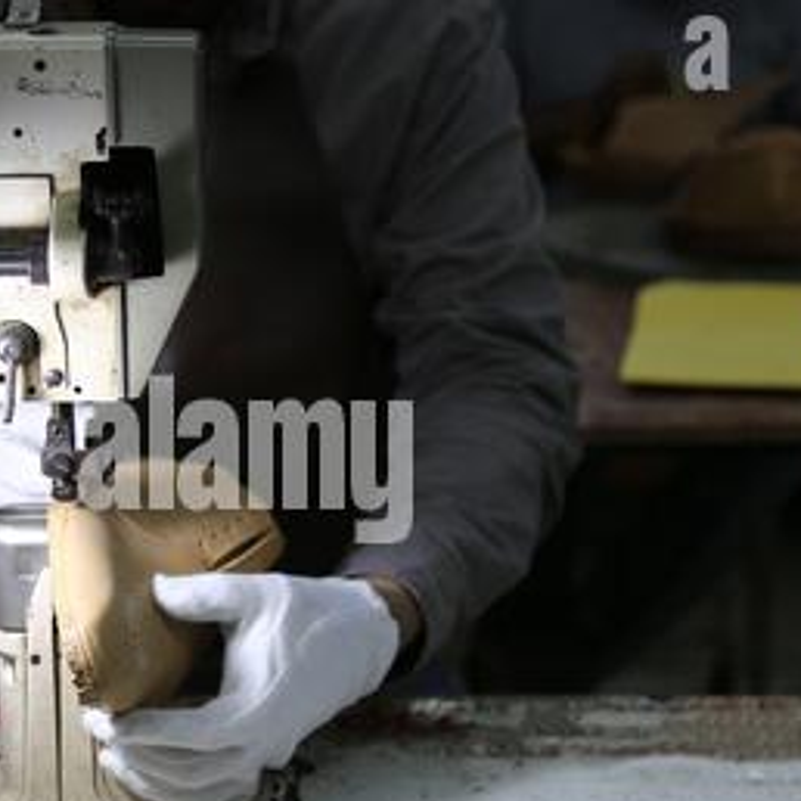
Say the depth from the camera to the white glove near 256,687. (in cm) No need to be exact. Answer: It's about 199 centimetres away.
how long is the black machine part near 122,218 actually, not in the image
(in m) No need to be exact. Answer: Around 0.07 metres, longest side.
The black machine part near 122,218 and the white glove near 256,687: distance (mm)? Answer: Just about 282 millimetres.
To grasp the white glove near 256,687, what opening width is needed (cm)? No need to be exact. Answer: Looks like 12 centimetres.
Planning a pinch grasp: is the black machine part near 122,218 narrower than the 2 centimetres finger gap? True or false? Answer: false
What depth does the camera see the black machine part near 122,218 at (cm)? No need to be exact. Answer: I'd say 189 centimetres.
